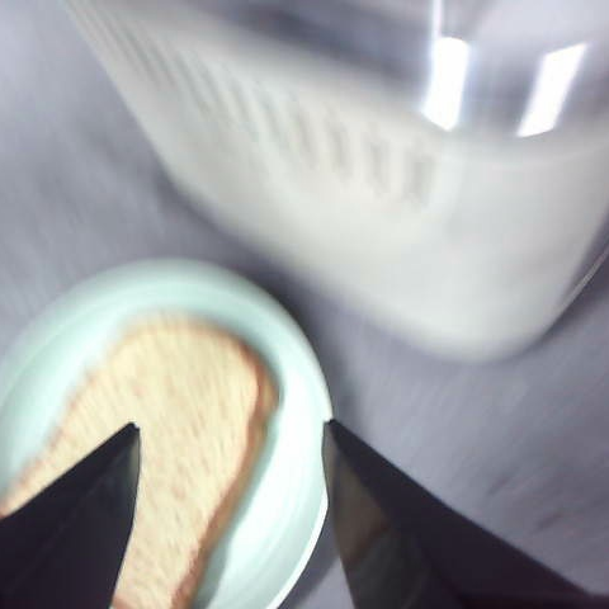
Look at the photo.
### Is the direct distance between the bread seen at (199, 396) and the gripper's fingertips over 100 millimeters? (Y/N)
Y

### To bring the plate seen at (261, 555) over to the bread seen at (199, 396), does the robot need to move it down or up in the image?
Up

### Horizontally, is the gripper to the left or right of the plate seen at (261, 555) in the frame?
Left

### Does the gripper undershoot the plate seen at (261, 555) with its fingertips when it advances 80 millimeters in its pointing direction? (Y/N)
Y

